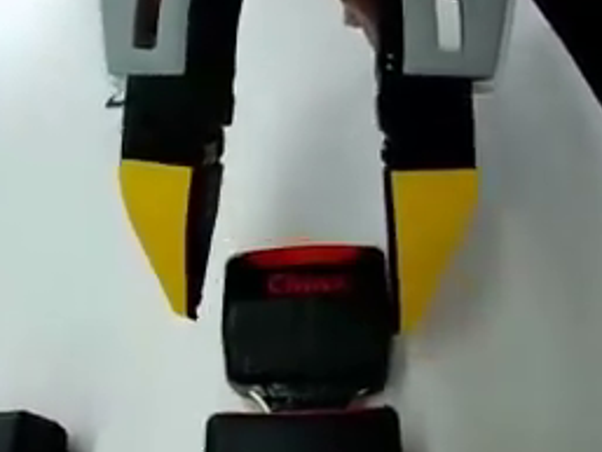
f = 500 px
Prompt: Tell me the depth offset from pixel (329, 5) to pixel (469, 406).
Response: -0.152 meters

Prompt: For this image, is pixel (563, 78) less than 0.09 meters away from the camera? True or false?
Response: false

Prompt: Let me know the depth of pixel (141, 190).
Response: 0.125 meters

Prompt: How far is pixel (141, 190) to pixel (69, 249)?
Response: 0.087 meters

